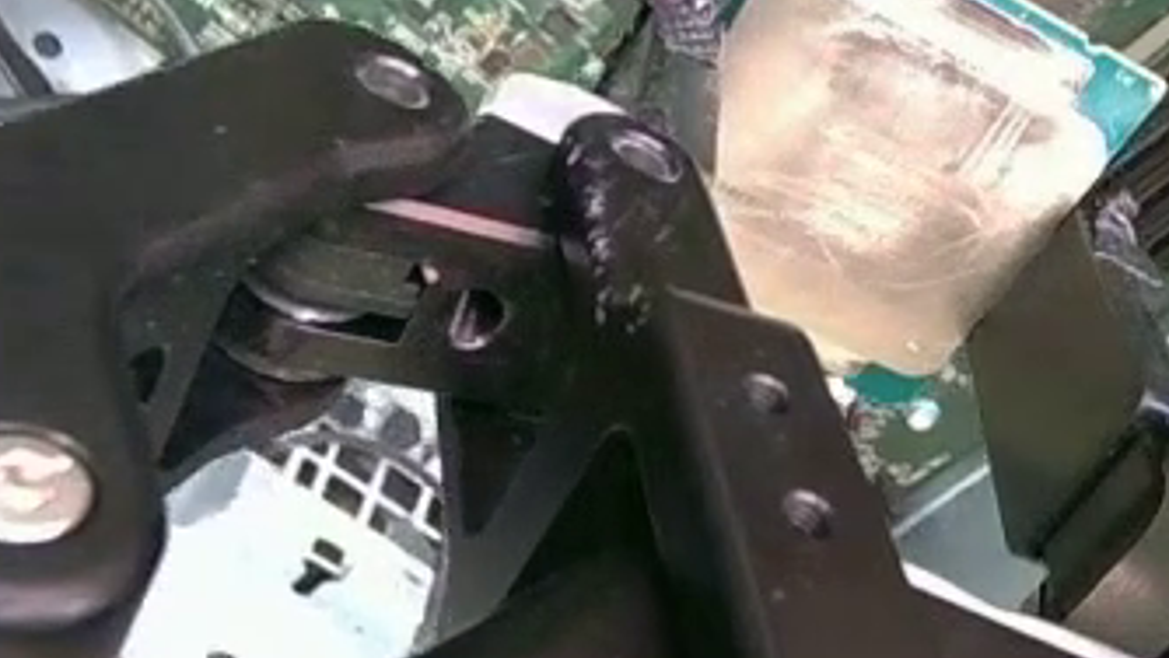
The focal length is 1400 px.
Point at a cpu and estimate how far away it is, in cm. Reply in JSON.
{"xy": [904, 141], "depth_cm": 14.5}
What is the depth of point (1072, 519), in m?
0.13
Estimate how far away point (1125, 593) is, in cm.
11.1
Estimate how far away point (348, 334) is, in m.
0.10
